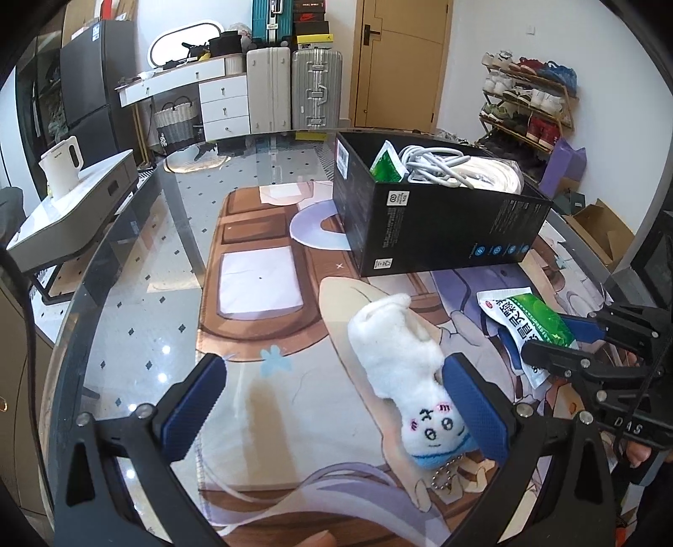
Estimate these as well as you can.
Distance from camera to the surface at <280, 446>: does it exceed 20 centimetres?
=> no
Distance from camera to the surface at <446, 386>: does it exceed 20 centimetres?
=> no
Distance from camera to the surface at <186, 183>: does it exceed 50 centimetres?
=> no
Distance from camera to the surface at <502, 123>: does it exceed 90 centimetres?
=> yes
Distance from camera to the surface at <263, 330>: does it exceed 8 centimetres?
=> yes
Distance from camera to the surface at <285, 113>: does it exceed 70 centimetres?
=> yes
